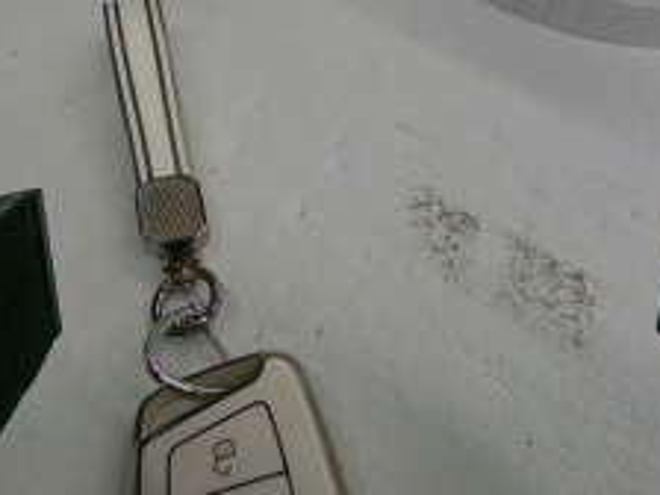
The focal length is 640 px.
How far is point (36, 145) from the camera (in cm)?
17.8
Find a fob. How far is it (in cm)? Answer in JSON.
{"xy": [240, 478], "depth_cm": 10.9}
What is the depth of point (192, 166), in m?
0.17
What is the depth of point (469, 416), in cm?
13.1
